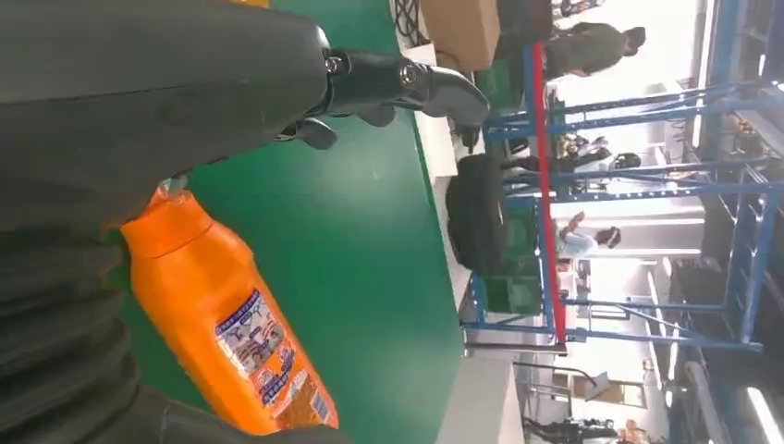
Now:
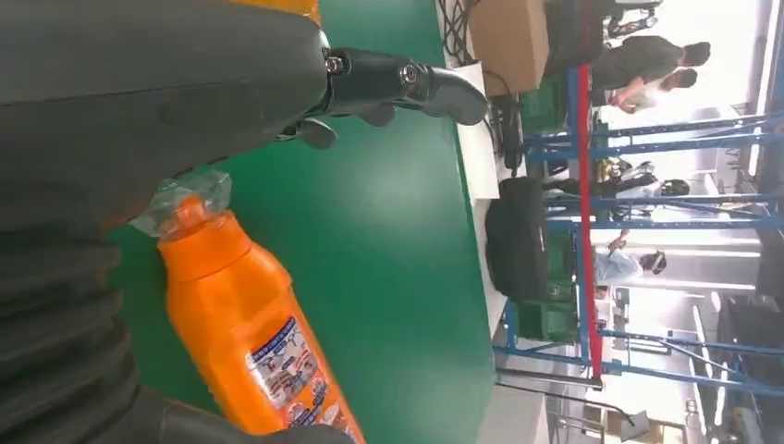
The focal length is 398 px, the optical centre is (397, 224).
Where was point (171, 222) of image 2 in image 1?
hidden
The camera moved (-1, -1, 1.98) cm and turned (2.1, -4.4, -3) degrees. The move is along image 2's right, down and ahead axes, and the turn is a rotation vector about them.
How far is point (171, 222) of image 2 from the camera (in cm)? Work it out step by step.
In image 1: hidden, so can't triangulate
Depth: about 20.5 cm
